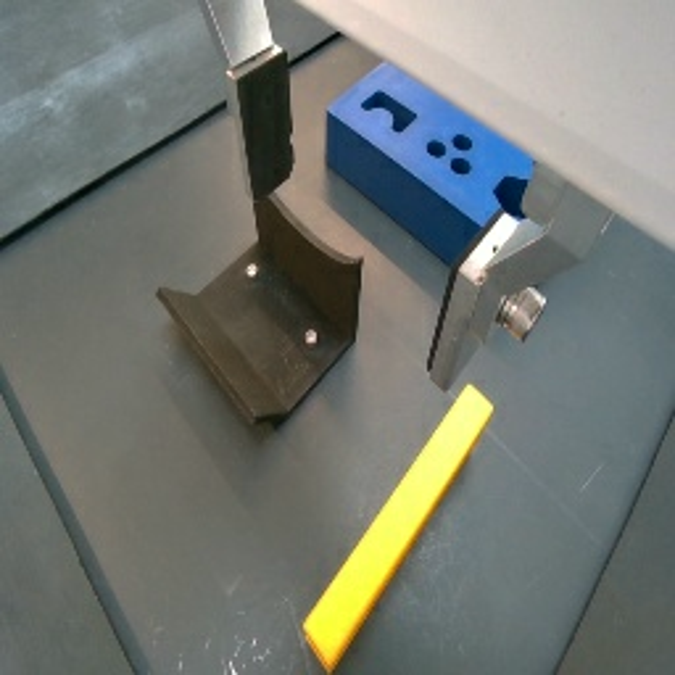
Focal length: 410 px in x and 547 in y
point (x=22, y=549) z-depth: 25 centimetres
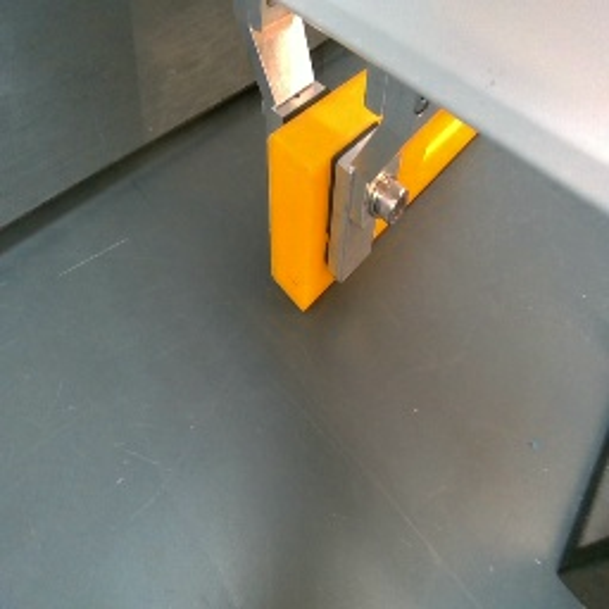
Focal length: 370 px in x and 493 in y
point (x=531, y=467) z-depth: 13 centimetres
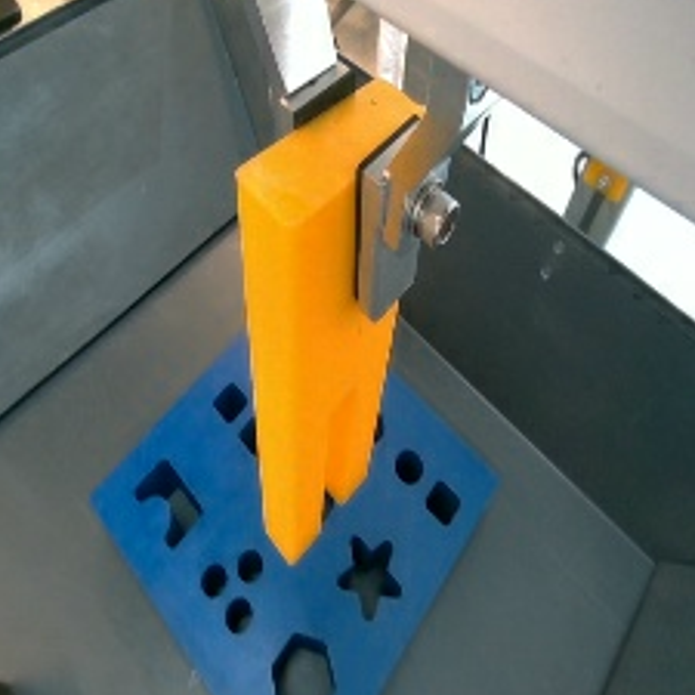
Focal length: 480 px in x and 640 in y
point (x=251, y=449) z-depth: 41 centimetres
